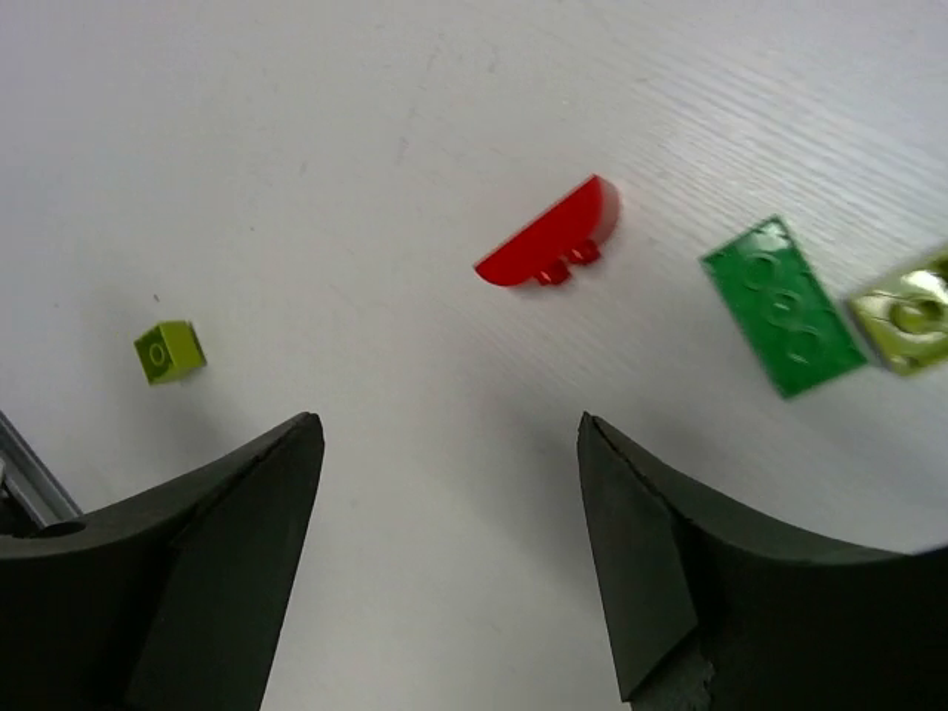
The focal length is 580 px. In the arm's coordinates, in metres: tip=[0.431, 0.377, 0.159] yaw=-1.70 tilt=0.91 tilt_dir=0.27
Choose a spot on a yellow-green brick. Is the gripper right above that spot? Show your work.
Yellow-green brick: at (907, 311)
Going straight down, the gripper lands at: (585, 384)
Offset right in the picture ≈ 0.116 m
Offset up in the picture ≈ 0.033 m
Picture right, in the arm's axes = (cos(yaw), sin(yaw)) = (cos(-1.70), sin(-1.70)) = (-0.129, -0.992)
Picture up, in the arm's axes = (-sin(yaw), cos(yaw)) = (0.992, -0.129)
Move = offset right × picture right + offset up × picture up = 0.116 × (-0.129, -0.992) + 0.033 × (0.992, -0.129) = (0.018, -0.119) m
Target = tip + move = (0.431, 0.377) + (0.018, -0.119) = (0.449, 0.258) m
Distance to move = √(0.018² + (-0.119)²) = 0.120 m
Lined up (within 0.02 m)? 0.120 ≥ 0.02, so no
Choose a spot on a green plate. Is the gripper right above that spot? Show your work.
Green plate: at (782, 304)
Going straight down, the gripper lands at: (585, 384)
Offset right in the picture ≈ 0.078 m
Offset up in the picture ≈ 0.036 m
Picture right, in the arm's axes = (cos(yaw), sin(yaw)) = (cos(-1.70), sin(-1.70)) = (-0.129, -0.992)
Picture up, in the arm's axes = (-sin(yaw), cos(yaw)) = (0.992, -0.129)
Move = offset right × picture right + offset up × picture up = 0.078 × (-0.129, -0.992) + 0.036 × (0.992, -0.129) = (0.026, -0.082) m
Target = tip + move = (0.431, 0.377) + (0.026, -0.082) = (0.457, 0.295) m
Distance to move = √(0.026² + (-0.082)²) = 0.086 m
Lined up (within 0.02 m)? 0.086 ≥ 0.02, so no
